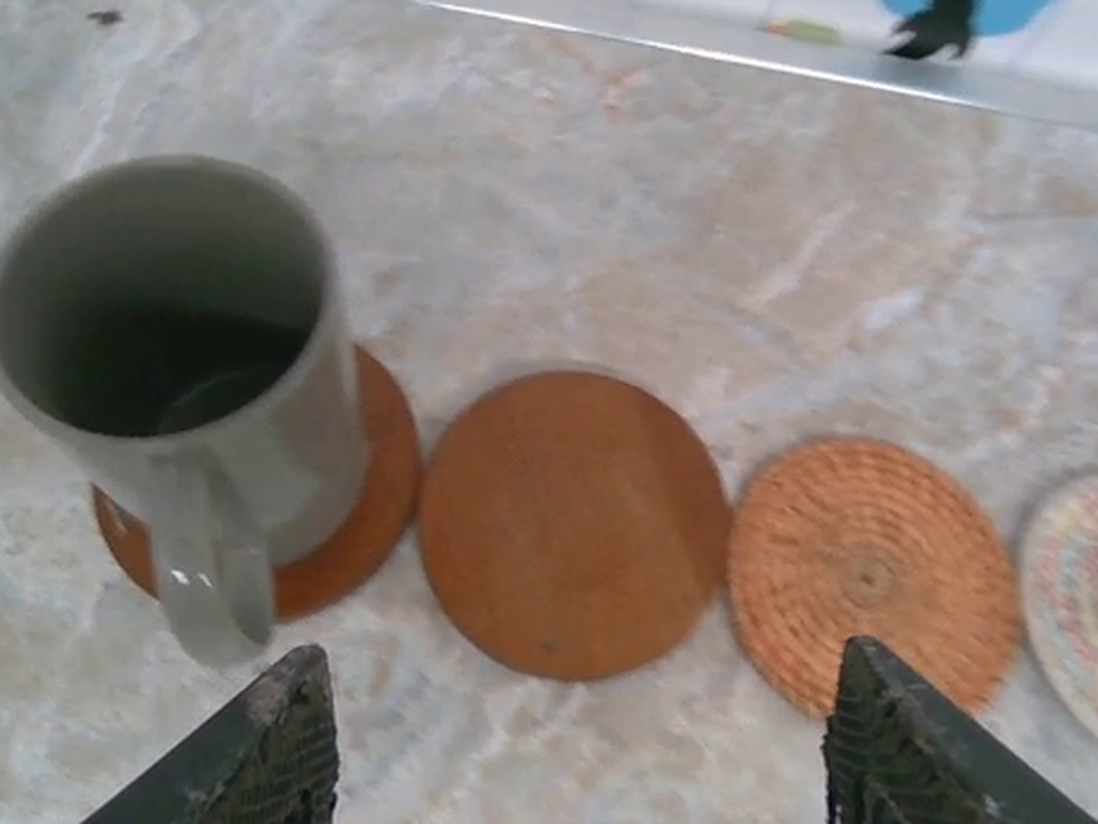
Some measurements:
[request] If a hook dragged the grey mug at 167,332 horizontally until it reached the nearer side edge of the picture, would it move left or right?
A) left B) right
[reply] A
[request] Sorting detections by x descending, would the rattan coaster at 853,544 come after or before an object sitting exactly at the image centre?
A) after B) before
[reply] B
